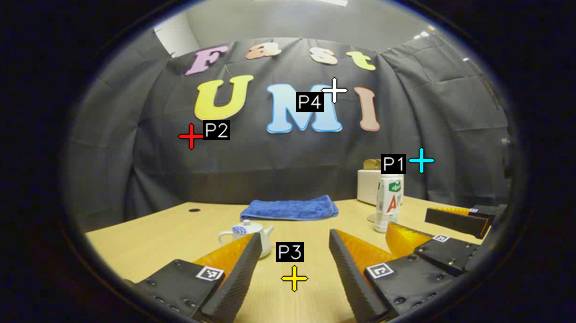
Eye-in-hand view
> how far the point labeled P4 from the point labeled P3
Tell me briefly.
About 0.920 m, straight-line.
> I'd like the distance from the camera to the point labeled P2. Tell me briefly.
Estimated at 0.693 m.
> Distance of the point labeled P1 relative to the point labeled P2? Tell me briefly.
About 1.398 m apart.
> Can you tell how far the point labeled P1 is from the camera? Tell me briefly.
Maybe 0.705 m.
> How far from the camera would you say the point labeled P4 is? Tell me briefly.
0.744 m, roughly.
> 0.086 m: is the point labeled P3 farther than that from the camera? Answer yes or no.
yes
